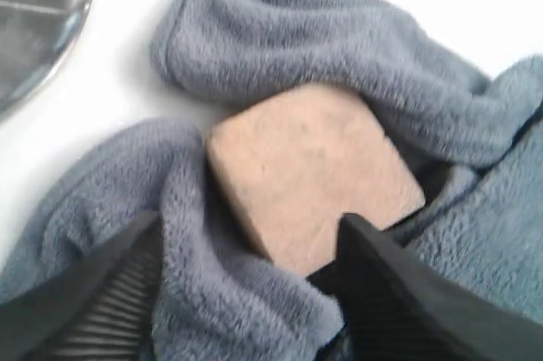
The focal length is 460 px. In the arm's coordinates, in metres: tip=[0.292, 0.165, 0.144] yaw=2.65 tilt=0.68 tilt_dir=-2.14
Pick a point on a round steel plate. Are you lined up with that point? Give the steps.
Round steel plate: at (3, 20)
Going straight down, the gripper lands at: (231, 277)
Offset right in the image ~ -0.149 m
Offset up in the image ~ 0.164 m
Image right, in the arm's axes = (cos(yaw), sin(yaw)) = (cos(2.65), sin(2.65)) = (-0.882, 0.472)
Image up, in the arm's axes = (-sin(yaw), cos(yaw)) = (-0.472, -0.882)
Move = offset right * image right + offset up * image up = -0.149 * (-0.882, 0.472) + 0.164 * (-0.472, -0.882) = (0.054, -0.215) m
Goal = tip + move = (0.292, 0.165) + (0.054, -0.215) = (0.346, -0.050) m
Length of the move = sqrt(0.054**2 + (-0.215)**2) = 0.222 m
Lined up (within 0.02 m)? 0.222 >= 0.02, so no
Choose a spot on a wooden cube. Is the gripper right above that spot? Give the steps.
Wooden cube: at (310, 173)
Going straight down, the gripper lands at: (231, 277)
Offset right in the image ~ 0.036 m
Offset up in the image ~ 0.048 m
Image right, in the arm's axes = (cos(yaw), sin(yaw)) = (cos(2.65), sin(2.65)) = (-0.882, 0.472)
Image up, in the arm's axes = (-sin(yaw), cos(yaw)) = (-0.472, -0.882)
Move = offset right * image right + offset up * image up = 0.036 * (-0.882, 0.472) + 0.048 * (-0.472, -0.882) = (-0.054, -0.025) m
Goal = tip + move = (0.292, 0.165) + (-0.054, -0.025) = (0.238, 0.140) m
Length of the move = sqrt((-0.054)**2 + (-0.025)**2) = 0.060 m
Lined up (within 0.02 m)? 0.060 >= 0.02, so no
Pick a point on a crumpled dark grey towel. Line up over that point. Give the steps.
Crumpled dark grey towel: at (339, 29)
Going straight down, the gripper lands at: (231, 277)
Offset right in the image ~ 0.055 m
Offset up in the image ~ 0.127 m
Image right, in the arm's axes = (cos(yaw), sin(yaw)) = (cos(2.65), sin(2.65)) = (-0.882, 0.472)
Image up, in the arm's axes = (-sin(yaw), cos(yaw)) = (-0.472, -0.882)
Move = offset right * image right + offset up * image up = 0.055 * (-0.882, 0.472) + 0.127 * (-0.472, -0.882) = (-0.108, -0.086) m
Goal = tip + move = (0.292, 0.165) + (-0.108, -0.086) = (0.184, 0.079) m
Length of the move = sqrt((-0.108)**2 + (-0.086)**2) = 0.138 m
Lined up already (within 0.02 m)? 0.138 >= 0.02, so no
